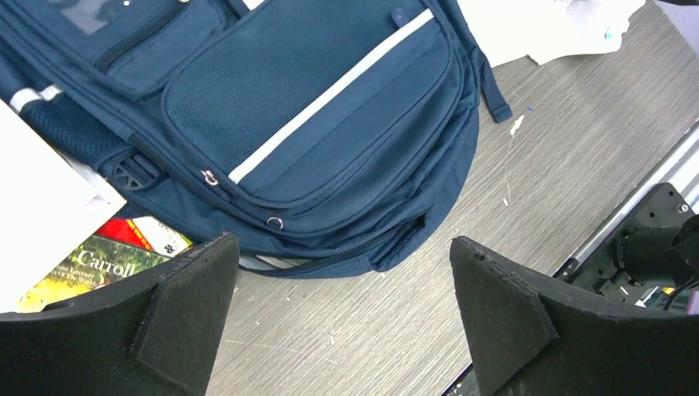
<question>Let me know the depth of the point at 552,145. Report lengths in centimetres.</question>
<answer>40.8</answer>
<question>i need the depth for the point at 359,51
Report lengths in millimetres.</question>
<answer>301</answer>
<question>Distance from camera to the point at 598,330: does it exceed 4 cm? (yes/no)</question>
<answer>yes</answer>
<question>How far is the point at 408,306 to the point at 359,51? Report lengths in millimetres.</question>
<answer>243</answer>
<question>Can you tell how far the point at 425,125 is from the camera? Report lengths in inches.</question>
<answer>12.1</answer>
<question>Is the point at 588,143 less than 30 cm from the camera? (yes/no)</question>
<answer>no</answer>
